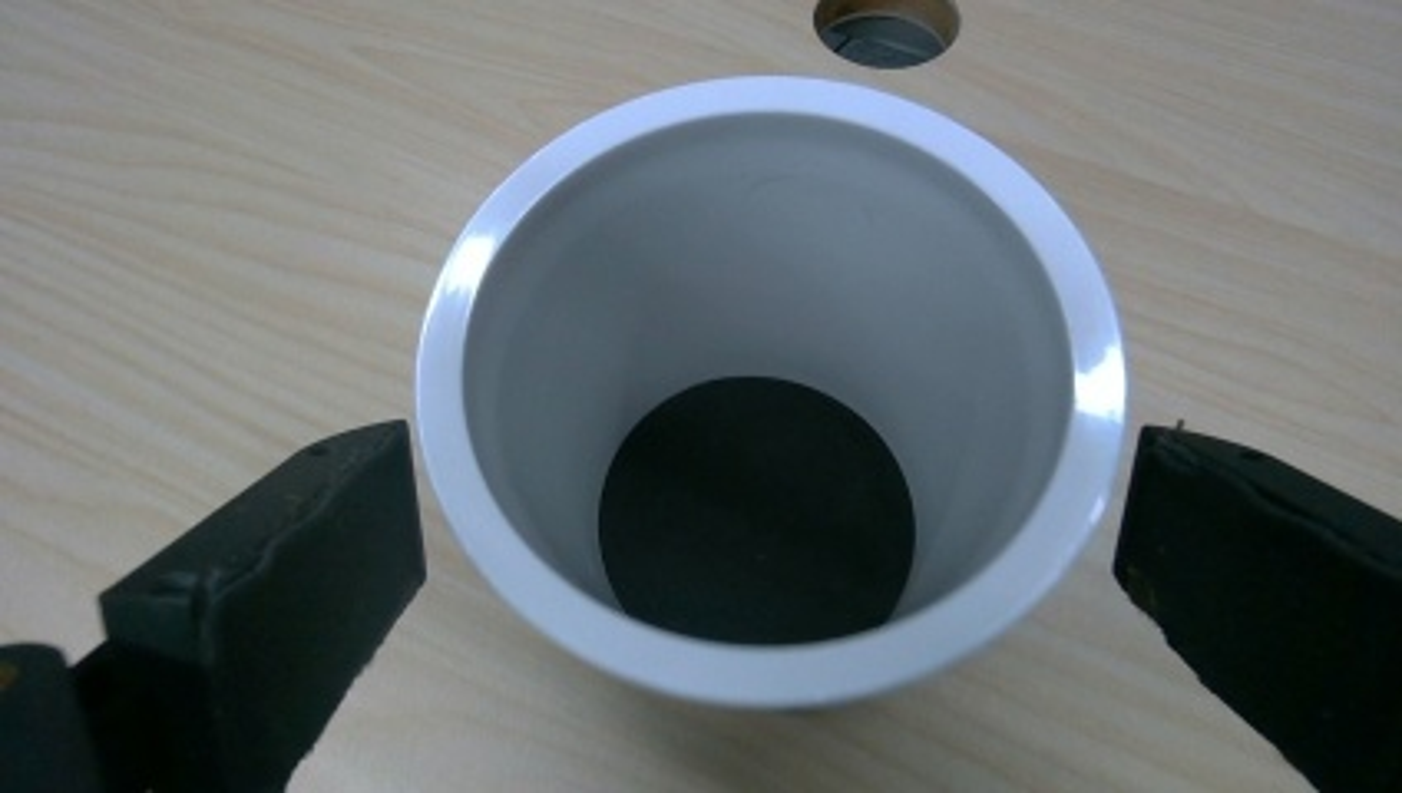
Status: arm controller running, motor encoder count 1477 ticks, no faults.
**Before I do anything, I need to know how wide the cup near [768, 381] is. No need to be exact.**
Approximately 105 millimetres.

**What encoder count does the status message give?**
1477 ticks

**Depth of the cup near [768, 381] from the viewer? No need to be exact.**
Approximately 187 millimetres.

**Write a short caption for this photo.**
White cup between dark gripper fingers

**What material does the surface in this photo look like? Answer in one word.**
Wood

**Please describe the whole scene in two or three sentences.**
The camera looks down into a white, round container with a black bottom, standing on a pale wood-grain surface. A dark gripper finger sits on either side of it. Near the top edge there is a round hole in the surface.

